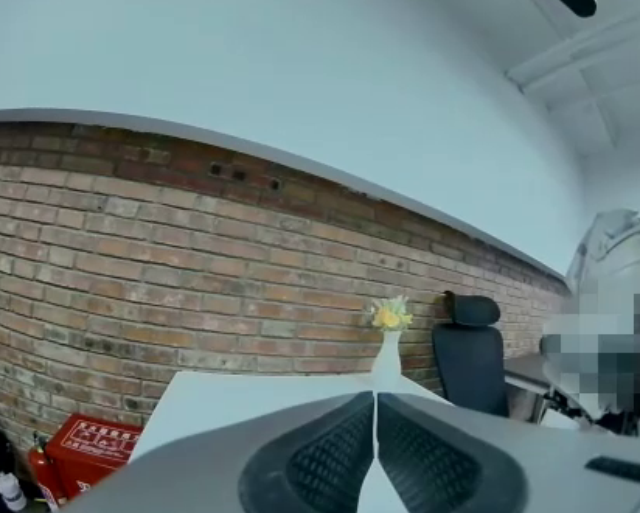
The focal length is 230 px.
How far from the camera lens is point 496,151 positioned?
3.359 ft

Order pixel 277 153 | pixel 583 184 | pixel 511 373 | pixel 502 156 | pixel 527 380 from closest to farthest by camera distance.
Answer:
1. pixel 277 153
2. pixel 527 380
3. pixel 511 373
4. pixel 502 156
5. pixel 583 184

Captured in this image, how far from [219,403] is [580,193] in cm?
349.1

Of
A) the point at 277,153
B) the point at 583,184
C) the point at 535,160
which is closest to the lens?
the point at 277,153

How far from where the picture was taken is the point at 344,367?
821mm

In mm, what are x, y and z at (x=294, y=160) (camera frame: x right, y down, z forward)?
(-85, -295, 719)

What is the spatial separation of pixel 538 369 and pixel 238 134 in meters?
1.810

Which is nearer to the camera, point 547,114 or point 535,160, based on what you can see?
point 535,160

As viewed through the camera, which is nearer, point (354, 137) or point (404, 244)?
point (354, 137)

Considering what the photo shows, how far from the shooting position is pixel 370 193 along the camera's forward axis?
2.746 feet

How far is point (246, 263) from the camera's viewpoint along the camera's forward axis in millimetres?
754

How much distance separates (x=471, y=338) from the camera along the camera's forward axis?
85.6 centimetres

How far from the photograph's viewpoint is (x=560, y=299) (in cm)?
149.8

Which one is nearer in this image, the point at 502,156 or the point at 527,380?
the point at 527,380

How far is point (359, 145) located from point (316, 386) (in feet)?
2.663

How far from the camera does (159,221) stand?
2.247 ft

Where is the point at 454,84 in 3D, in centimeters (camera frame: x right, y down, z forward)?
(64.5, -92.4, 95.6)

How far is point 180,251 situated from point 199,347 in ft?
0.977

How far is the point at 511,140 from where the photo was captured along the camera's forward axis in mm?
1104

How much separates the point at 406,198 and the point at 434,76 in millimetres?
710

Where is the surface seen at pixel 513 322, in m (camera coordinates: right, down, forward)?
(1.276, 0.432, 1.188)

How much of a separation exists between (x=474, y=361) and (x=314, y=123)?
1.115 metres

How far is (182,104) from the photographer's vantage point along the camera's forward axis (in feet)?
1.957
